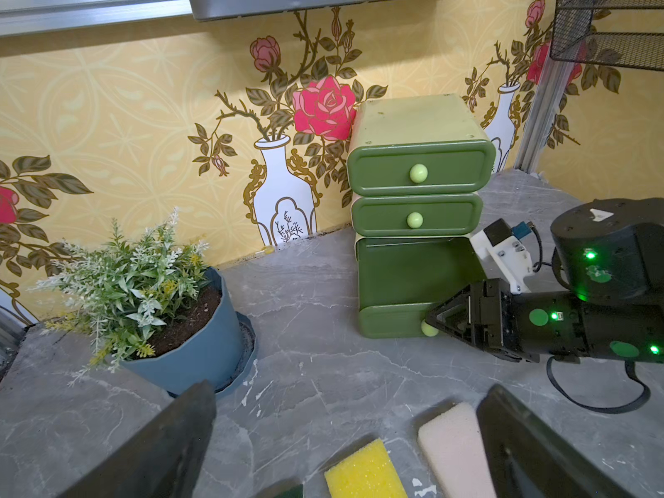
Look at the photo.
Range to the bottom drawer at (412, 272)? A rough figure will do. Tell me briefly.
Maybe 0.41m.
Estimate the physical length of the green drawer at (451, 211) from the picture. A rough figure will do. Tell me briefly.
Around 0.19m, longest side.
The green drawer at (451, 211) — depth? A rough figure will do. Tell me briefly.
0.42m from the camera.
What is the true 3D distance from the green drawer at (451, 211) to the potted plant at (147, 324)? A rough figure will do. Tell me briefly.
Looks like 0.40m.
